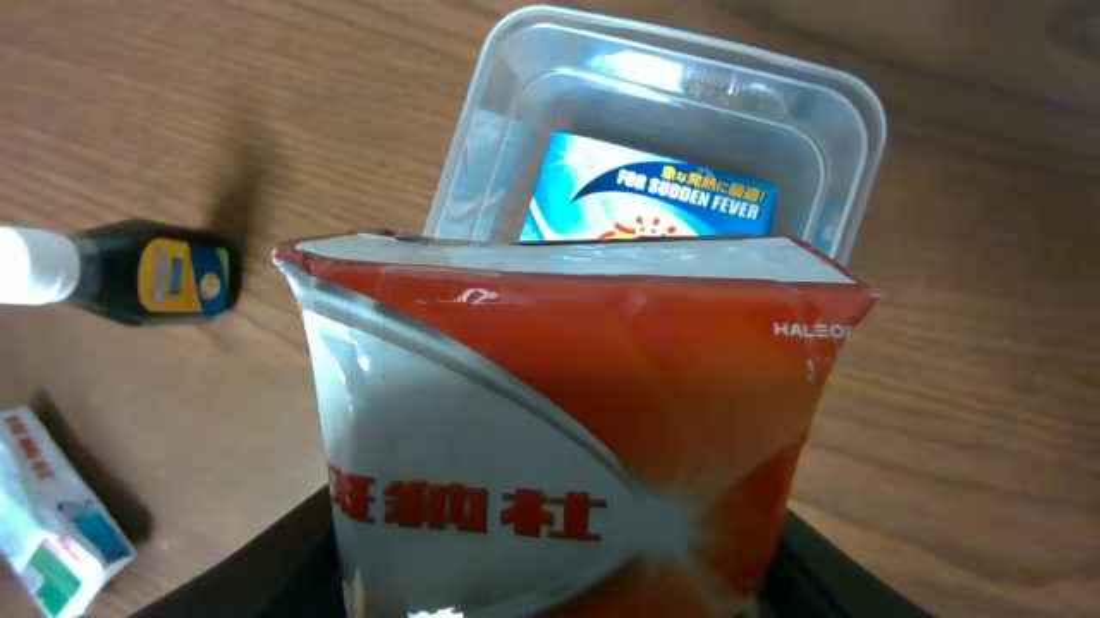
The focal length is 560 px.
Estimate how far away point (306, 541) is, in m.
0.069
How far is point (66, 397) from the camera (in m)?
0.344
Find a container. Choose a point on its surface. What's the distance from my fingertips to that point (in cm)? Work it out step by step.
Where the fingertips would meet: pixel (543, 511), depth ≈ 9.5 cm
Container: pixel (674, 93), depth ≈ 20.0 cm
Forward = object depth - fingertip depth = 20.0 - 9.5 = 10.5 cm
Right of the fingertips ≈ 4.7 cm
Down from the fingertips ≈ -11.2 cm
Straight-line distance = √(forward² + right² + down²) = √(10.5² + 4.7² + (-11.2)²) = 16.1 cm
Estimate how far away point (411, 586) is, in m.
0.067
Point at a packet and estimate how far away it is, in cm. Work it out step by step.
Pixel: (571, 385)
Edges: (322, 425), (808, 425)
Apparent span = 808 - 322 = 486 px
Actual span ≈ 5.6 cm
Distance = focal length · actual span / apparent span = 560 · 5.6 / 486 = 6.5 cm
